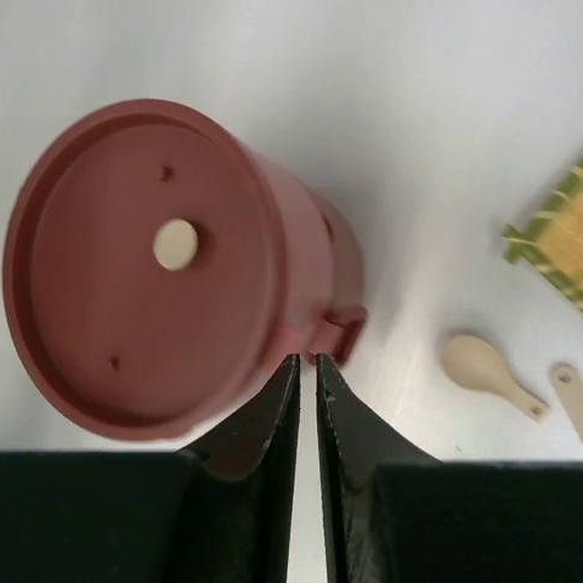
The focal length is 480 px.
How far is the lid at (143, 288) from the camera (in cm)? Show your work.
Actual size ≈ 14.1 cm
Edges: (143, 100), (143, 437)
Apparent size = 437 − 100 = 337 px
Depth = focal length × actual size / apparent size = 480 × 14.1 / 337 = 20.1 cm
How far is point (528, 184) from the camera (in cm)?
30.4
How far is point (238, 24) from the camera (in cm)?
37.2
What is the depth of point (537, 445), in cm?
30.0
